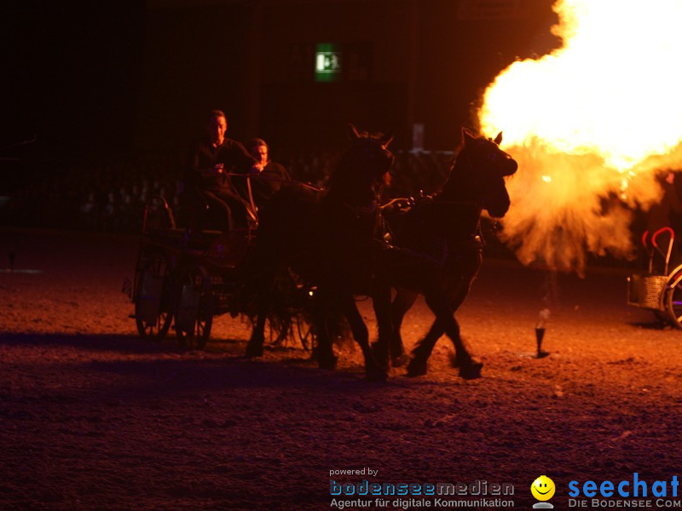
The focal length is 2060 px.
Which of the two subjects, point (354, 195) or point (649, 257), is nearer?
point (354, 195)

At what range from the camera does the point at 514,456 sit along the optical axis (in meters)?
11.7

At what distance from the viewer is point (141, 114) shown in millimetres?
73202

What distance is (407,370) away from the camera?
17.7 meters

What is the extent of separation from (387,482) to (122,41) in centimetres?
6294

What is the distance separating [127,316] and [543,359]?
273 inches

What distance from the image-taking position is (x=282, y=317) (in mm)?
19204

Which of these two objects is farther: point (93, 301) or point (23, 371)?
point (93, 301)

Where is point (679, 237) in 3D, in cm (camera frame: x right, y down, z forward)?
(422, -23, 2565)

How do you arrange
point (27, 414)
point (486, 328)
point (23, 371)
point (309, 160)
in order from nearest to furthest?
point (27, 414), point (23, 371), point (486, 328), point (309, 160)

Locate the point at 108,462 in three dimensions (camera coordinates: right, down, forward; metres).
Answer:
(-1.26, 1.12, 11.14)

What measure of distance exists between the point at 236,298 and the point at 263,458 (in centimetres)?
822

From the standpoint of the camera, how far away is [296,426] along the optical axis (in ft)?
43.1

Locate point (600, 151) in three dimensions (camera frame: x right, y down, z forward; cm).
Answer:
(270, -108, 2135)

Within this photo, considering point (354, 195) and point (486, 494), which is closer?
point (486, 494)

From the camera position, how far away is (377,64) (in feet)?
209

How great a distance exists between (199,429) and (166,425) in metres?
0.29

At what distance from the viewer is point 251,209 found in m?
20.3

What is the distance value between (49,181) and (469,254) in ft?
144

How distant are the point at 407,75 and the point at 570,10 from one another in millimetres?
41217

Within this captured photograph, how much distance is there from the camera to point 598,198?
35835mm

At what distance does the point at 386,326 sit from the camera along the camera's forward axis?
1711 cm

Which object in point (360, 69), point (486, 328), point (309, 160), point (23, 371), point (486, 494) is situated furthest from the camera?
point (360, 69)
